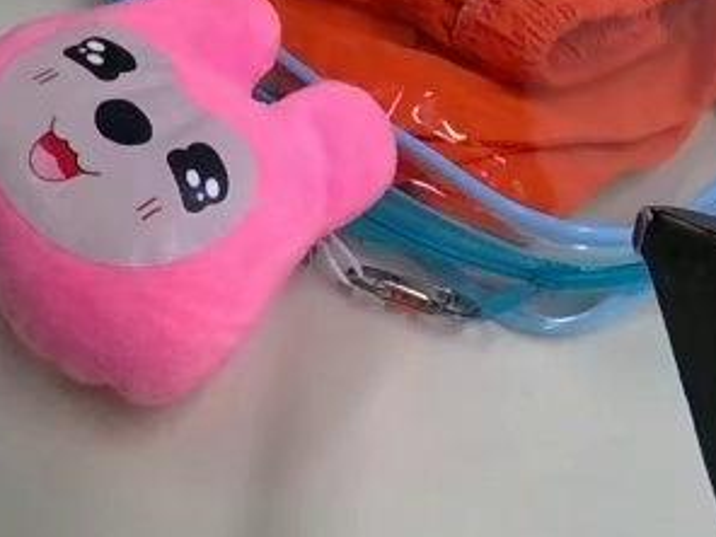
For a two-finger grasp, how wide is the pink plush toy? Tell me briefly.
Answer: About 3.6 inches.
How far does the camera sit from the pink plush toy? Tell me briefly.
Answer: 7.3 inches or so.
